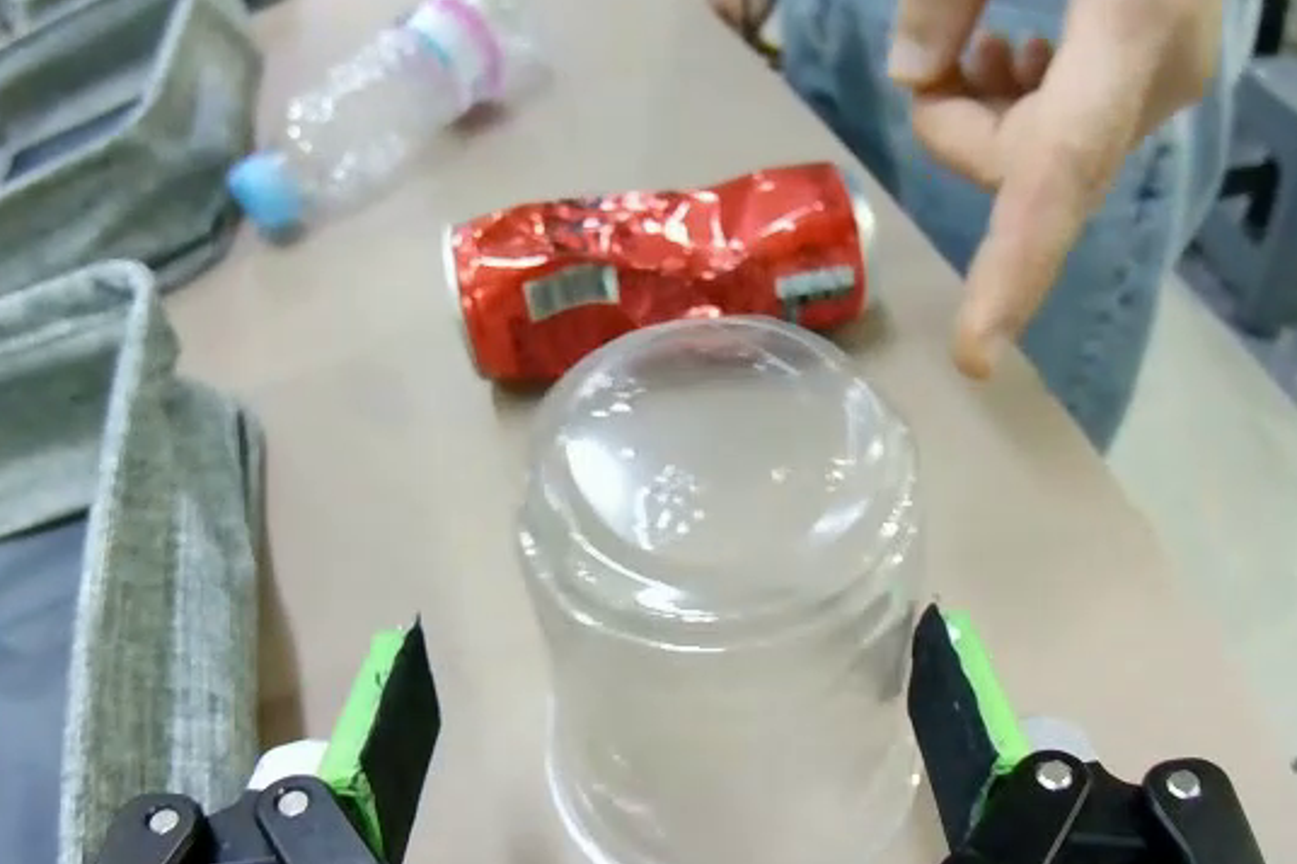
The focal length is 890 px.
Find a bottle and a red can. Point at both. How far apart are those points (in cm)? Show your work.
Bottle: at (460, 54), depth ≈ 38.1 cm
Red can: at (550, 279), depth ≈ 25.3 cm
Gap across the image ≈ 13.4 cm
Depth gap = 38.1 − 25.3 = 12.8 cm
Distance = √(gap across the image² + depth gap²) = √(13.4² + 12.8²) = 18.5 cm
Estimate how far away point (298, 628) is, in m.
0.237
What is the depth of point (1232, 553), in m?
1.159
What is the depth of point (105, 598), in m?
0.162
